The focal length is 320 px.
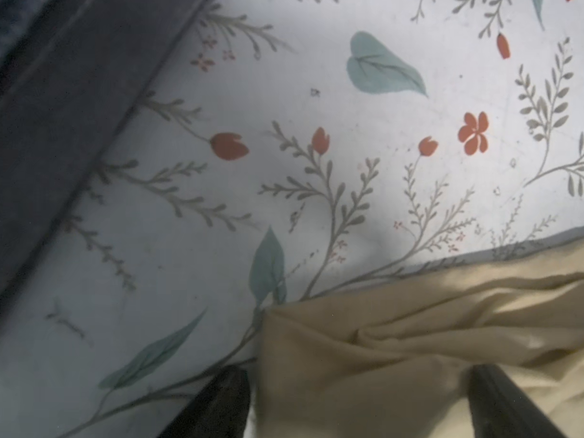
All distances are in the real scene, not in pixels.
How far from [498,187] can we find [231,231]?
0.106 m

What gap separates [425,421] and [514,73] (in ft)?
0.421

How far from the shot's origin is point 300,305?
106mm

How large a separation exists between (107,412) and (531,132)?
17.4 centimetres

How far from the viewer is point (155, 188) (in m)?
0.095

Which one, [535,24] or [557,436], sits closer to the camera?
[557,436]

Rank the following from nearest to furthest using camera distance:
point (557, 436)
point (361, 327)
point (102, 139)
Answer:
point (557, 436) < point (102, 139) < point (361, 327)

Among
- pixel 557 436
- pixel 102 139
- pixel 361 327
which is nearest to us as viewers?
pixel 557 436

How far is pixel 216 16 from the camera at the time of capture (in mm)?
92

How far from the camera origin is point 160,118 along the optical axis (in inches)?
3.65

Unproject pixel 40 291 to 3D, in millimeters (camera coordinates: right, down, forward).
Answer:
(-59, 16, 92)

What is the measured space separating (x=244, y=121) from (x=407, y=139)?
2.22 inches

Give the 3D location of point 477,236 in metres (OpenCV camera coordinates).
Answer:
(0.076, 0.007, 0.121)

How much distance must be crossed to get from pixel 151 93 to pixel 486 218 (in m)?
0.123

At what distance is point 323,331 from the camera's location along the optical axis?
105mm

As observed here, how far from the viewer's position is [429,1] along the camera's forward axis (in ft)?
0.344

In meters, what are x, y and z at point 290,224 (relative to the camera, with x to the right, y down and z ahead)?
(0.000, 0.001, 0.104)

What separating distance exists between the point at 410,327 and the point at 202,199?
0.262 feet

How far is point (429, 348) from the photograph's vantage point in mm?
109

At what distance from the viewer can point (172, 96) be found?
0.093 m

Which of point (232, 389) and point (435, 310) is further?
point (435, 310)

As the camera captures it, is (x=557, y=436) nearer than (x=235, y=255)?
Yes

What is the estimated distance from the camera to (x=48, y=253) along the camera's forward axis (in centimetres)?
9.2
